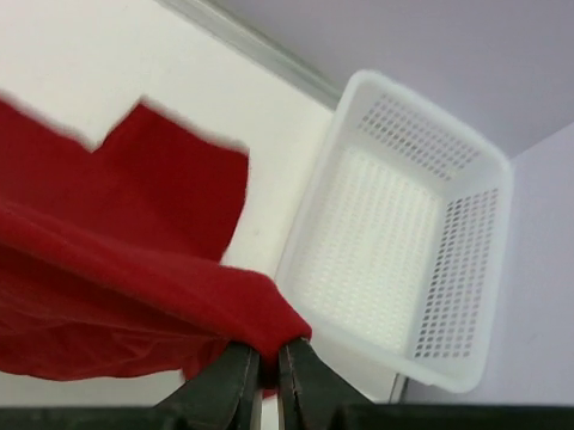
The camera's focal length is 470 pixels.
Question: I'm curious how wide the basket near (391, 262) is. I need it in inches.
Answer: 10.4

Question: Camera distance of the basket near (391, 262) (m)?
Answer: 0.648

